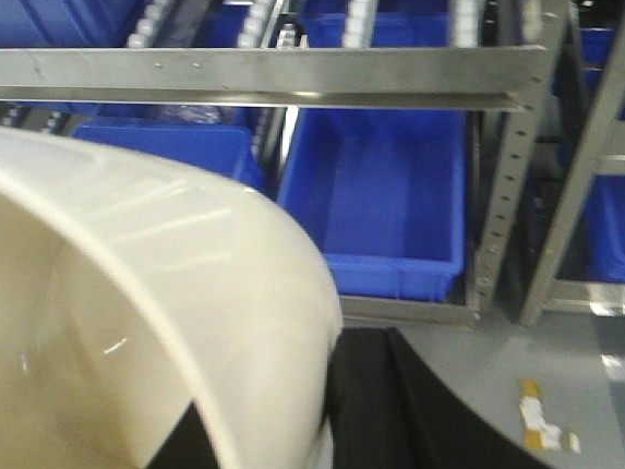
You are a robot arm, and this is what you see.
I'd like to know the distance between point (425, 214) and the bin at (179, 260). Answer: 105.9 cm
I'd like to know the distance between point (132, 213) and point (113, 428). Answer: 9.9 cm
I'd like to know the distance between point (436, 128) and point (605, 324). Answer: 54.7 cm
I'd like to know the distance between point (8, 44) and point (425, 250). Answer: 77.8 cm
